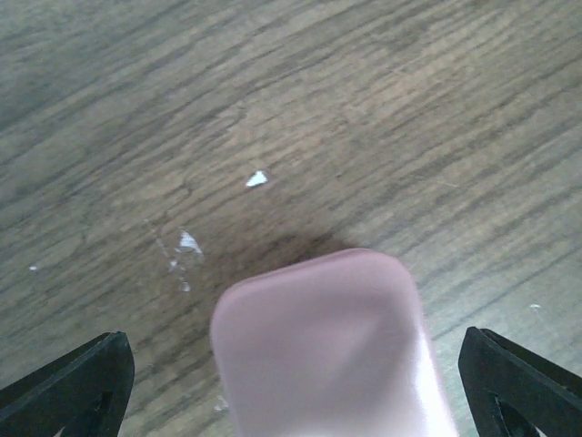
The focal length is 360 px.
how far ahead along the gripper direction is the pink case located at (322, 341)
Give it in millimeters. Roughly 13 millimeters.
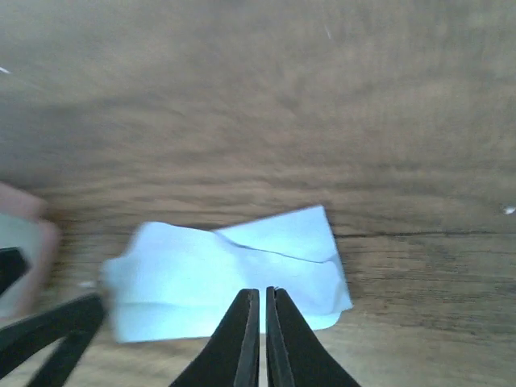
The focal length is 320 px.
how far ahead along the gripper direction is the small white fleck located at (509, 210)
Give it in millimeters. Roughly 47 millimeters.
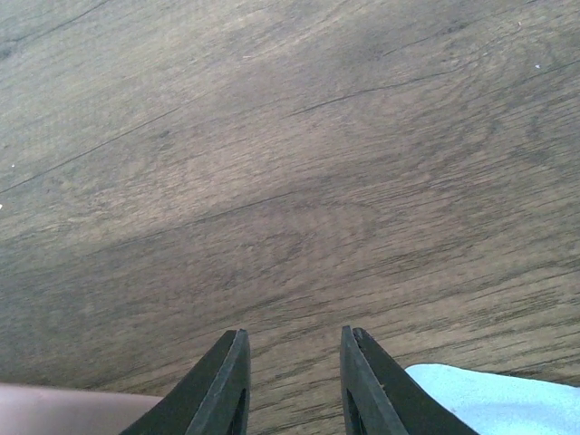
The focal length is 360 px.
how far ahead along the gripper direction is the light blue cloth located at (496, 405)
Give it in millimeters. Roughly 11 millimeters.
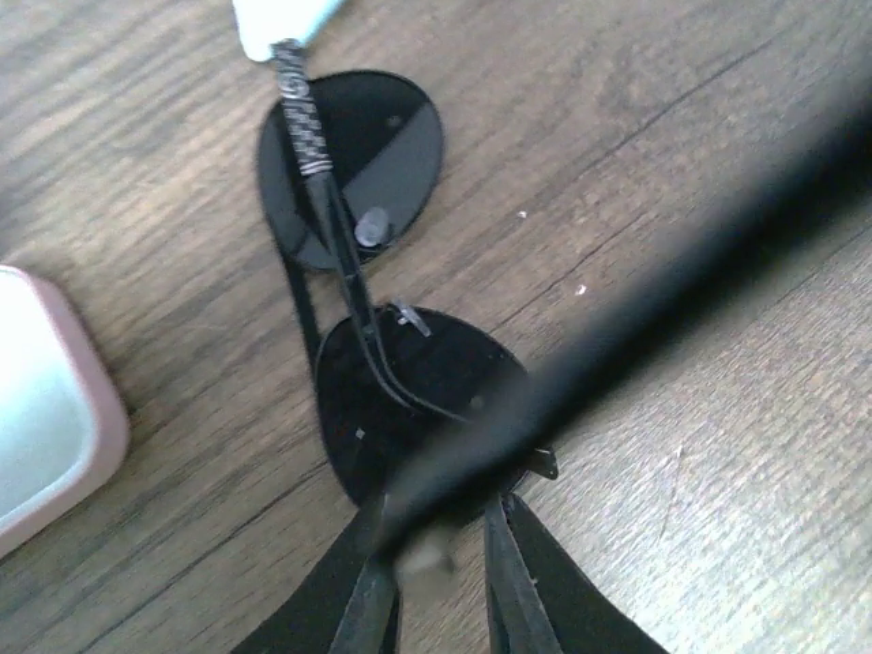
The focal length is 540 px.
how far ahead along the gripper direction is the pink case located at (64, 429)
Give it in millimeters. Roughly 52 millimeters.
